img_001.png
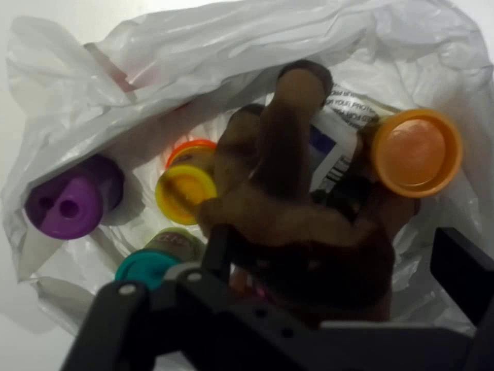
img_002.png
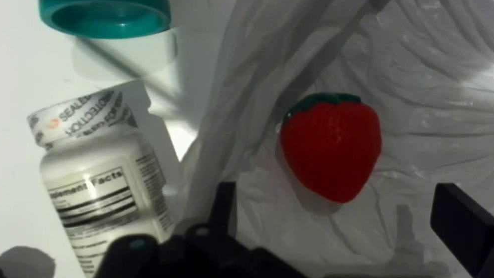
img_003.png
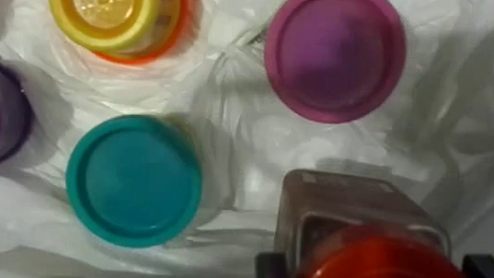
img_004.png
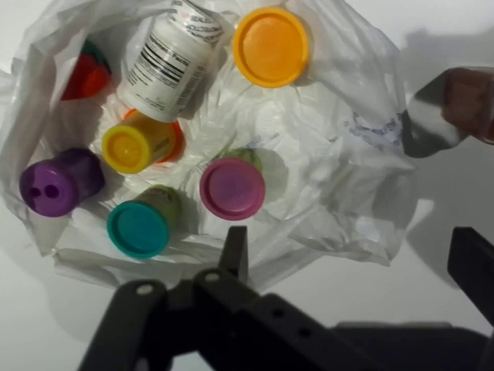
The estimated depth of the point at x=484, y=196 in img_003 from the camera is 26 centimeters.
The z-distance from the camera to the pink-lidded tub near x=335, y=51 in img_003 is 25 centimeters.
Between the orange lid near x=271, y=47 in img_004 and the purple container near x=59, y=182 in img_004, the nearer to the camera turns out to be the orange lid.
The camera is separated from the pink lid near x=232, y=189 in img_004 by 30 centimeters.
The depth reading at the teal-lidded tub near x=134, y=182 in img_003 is 25 centimeters.
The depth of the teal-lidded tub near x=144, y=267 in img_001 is 24 centimeters.
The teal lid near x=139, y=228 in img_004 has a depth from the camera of 32 centimeters.
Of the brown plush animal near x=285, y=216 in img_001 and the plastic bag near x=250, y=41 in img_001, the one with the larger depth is the plastic bag.
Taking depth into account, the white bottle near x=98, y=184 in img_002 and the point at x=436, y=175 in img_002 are 16 centimeters apart.
